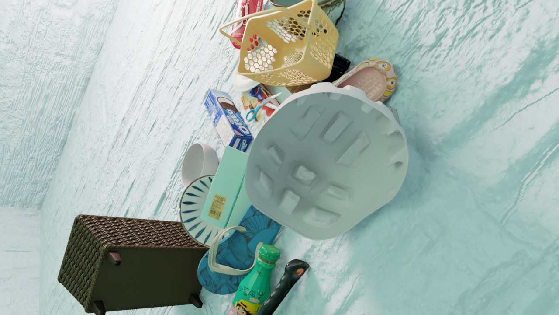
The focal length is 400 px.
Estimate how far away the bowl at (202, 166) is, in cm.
111.8
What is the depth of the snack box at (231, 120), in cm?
107.6
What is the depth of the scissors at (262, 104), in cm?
92.0
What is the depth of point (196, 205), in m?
0.937
